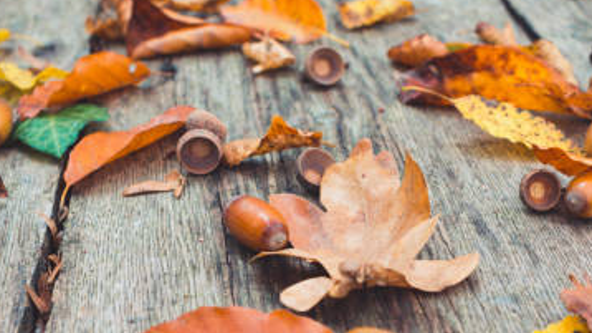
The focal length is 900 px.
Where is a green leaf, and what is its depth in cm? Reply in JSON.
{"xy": [58, 128], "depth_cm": 33.1}
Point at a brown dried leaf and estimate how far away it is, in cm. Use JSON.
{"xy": [366, 231], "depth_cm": 27.0}
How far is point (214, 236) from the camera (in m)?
0.287
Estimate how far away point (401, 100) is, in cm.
36.3
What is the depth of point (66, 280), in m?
0.272
